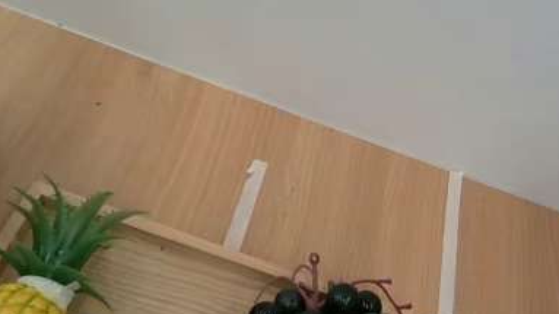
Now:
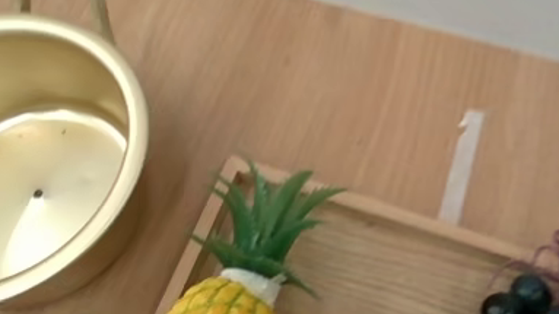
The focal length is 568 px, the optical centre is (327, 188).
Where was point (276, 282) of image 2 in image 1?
[70, 289]
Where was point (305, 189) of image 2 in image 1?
[105, 209]
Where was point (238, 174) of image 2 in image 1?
[42, 197]
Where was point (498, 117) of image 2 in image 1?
[279, 167]
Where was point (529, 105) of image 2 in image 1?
[304, 160]
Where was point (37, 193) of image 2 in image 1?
out of view
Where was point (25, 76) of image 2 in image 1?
out of view
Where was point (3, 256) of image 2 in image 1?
out of view
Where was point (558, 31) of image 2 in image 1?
[329, 103]
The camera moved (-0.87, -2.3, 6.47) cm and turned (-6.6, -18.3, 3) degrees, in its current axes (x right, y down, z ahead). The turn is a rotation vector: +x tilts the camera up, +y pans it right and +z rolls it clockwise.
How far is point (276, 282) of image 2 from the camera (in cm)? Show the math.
Match in image 1: (70, 289)
Lens distortion: small
Without the rotation = (70, 289) rotated by (6.6, 18.3, -3) degrees = (272, 224)
Shift in y = 224 − 282 = -58 px
Pixels from centre = 224 − 188 = 36 px
Depth = (focal length × move down − pixels from centre × move ahead) ÷ shift = (568 × (-2.3) − 36 × 6.47) ÷ (-58) = (-1306.4 − 232.92) ÷ (-58) = -1539.32 ÷ (-58) = 26.5 cm
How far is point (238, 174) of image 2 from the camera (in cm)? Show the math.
Match in image 1: (42, 197)
Lens distortion: small
Without the rotation = (42, 197) rotated by (6.6, 18.3, -3) degrees = (242, 142)
Shift in y = 142 − 174 = -32 px
Pixels from centre = 142 − 188 = -46 px
Depth = (focal length × move down − pixels from centre × move ahead) ÷ shift = (568 × (-2.3) − (-46) × 6.47) ÷ (-32) = (-1306.4 − (-297.62)) ÷ (-32) = -1008.78 ÷ (-32) = 31.5 cm
